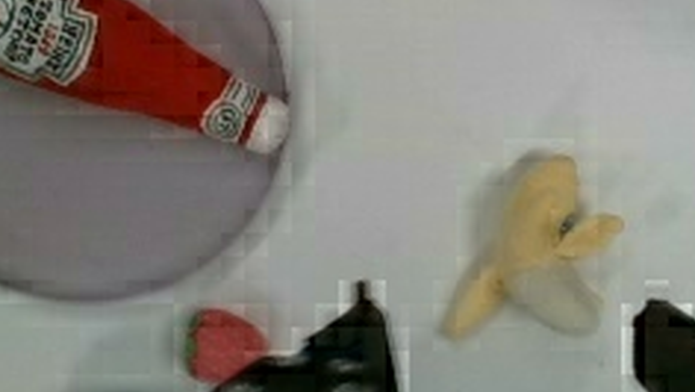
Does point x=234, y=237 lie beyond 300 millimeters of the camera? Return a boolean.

True

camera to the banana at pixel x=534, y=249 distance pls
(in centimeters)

56.3

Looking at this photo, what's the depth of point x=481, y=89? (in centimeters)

56.6

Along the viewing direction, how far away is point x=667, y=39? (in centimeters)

56.5

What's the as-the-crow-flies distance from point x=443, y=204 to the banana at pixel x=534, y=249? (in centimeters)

6.2

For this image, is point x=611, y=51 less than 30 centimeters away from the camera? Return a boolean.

False

